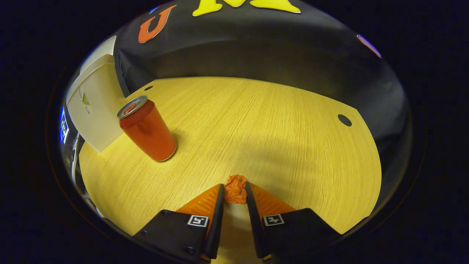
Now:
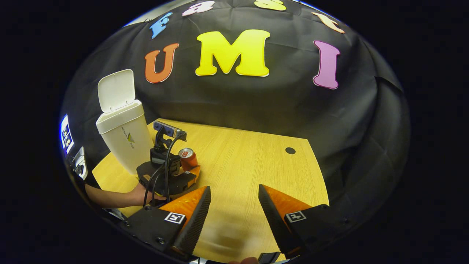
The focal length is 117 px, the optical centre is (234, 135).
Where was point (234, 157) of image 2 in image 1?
[253, 121]
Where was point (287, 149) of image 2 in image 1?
[339, 117]
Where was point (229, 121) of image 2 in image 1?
[245, 68]
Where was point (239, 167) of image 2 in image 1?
[263, 142]
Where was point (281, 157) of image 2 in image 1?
[336, 129]
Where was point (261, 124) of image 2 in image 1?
[298, 72]
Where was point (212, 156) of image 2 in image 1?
[209, 118]
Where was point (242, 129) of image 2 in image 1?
[267, 80]
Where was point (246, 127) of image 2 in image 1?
[273, 76]
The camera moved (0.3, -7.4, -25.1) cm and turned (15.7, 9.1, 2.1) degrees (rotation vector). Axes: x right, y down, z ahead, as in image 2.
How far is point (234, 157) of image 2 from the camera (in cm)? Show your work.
In image 1: (253, 121)
Lens distortion: small
With the camera's turn undone = (253, 121) rotated by (-15.7, -9.1, -2.1) degrees = (234, 153)
Disparity in y = 153 − 157 = -4 px, too small to triangulate
Estimated depth ≈ 49.2 cm
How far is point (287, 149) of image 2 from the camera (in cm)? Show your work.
In image 1: (339, 117)
Lens distortion: too large to triangulate
Estimated depth ≈ 53.8 cm
